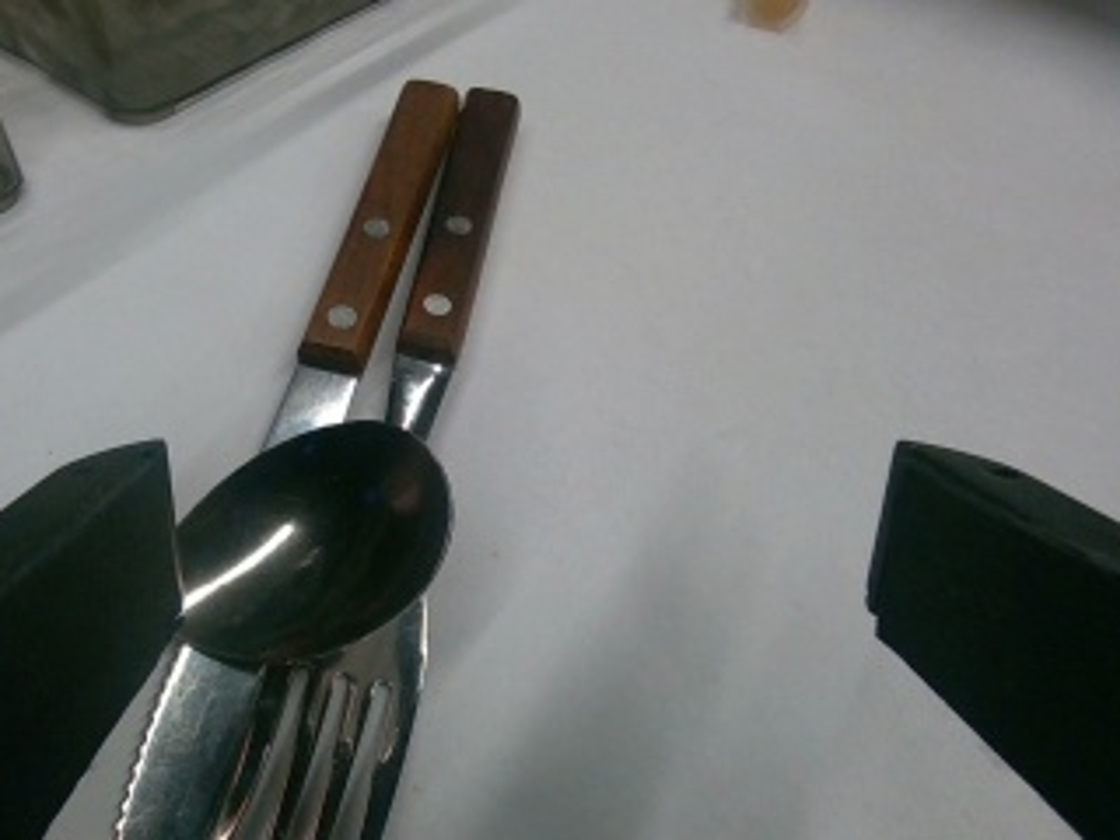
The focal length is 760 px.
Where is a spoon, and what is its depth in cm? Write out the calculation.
Pixel: (313, 537)
Edge pixels: (277, 446), (343, 645)
Size in the image = sqrt((343 - 277)**2 + (645 - 446)**2) = 210 px
True size ~ 3.3 cm
Depth = focal length * true size / size in the image = 760 * 3.3 / 210 = 11.9 cm
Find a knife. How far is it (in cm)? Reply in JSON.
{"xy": [190, 754], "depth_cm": 10.8}
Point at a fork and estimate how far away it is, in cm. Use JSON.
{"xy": [313, 796], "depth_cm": 10.6}
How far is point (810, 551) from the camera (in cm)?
14.7
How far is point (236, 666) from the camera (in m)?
0.113
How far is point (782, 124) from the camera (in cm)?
24.1
